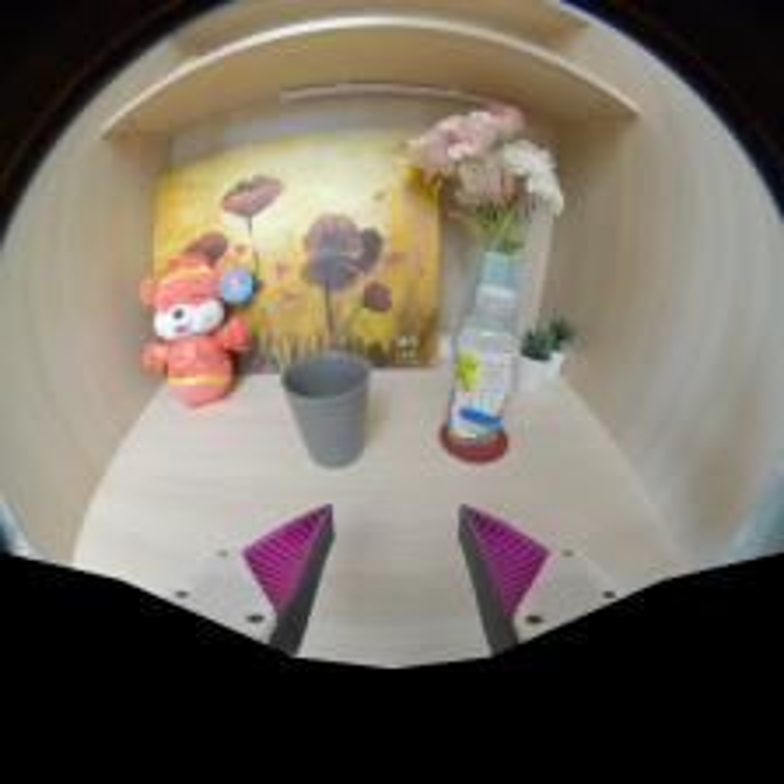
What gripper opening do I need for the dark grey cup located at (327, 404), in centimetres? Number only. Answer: 6.9
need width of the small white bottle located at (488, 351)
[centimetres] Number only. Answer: 5.8
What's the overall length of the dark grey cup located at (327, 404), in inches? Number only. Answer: 4.6
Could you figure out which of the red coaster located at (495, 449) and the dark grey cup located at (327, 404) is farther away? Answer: red coaster
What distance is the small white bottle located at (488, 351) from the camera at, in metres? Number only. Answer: 0.282
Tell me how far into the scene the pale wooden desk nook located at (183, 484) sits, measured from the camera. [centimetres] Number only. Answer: 28.6
